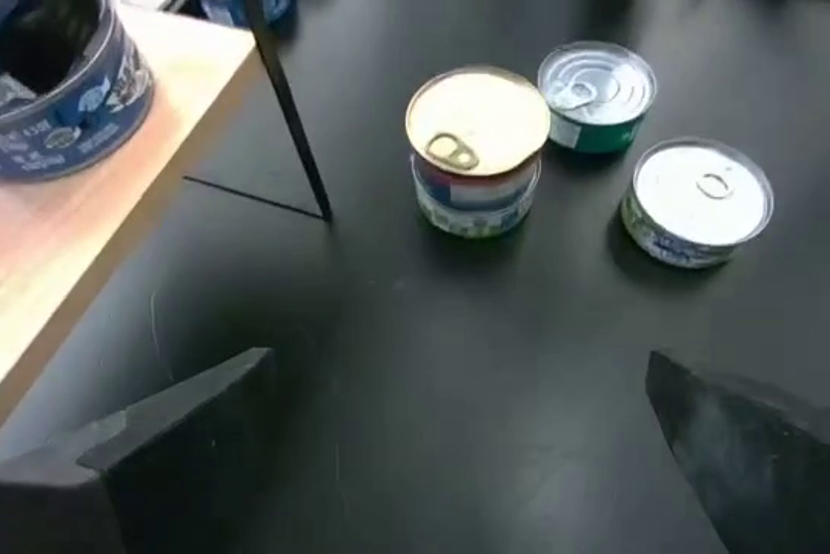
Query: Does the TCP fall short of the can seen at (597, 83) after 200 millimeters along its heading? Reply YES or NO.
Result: YES
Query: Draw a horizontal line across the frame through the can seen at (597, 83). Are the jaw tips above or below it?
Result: Below.
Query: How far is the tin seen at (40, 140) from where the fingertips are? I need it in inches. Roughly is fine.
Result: Roughly 7 inches.
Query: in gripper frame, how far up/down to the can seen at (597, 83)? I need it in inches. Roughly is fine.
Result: 3 inches up.
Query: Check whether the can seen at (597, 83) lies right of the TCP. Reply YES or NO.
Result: YES
